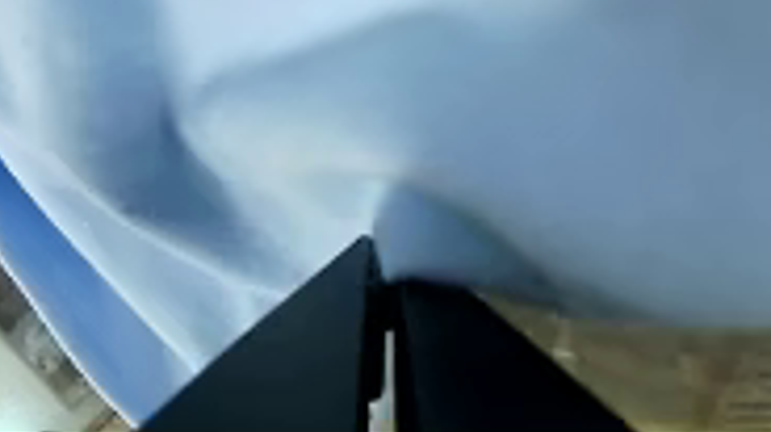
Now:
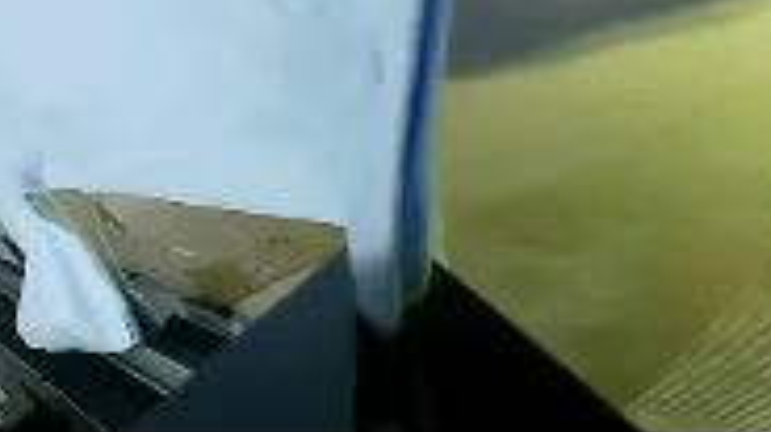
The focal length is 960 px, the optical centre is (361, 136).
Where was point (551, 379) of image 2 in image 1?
on the gripper
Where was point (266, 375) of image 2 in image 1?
on the gripper
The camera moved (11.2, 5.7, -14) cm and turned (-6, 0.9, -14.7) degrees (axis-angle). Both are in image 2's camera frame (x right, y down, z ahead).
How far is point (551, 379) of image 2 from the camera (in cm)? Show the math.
Same point in image 1: it moves with the camera, so can't triangulate
Estimated depth ≈ 11.2 cm
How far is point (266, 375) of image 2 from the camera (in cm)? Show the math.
Same point in image 1: it moves with the camera, so can't triangulate
Estimated depth ≈ 11.0 cm
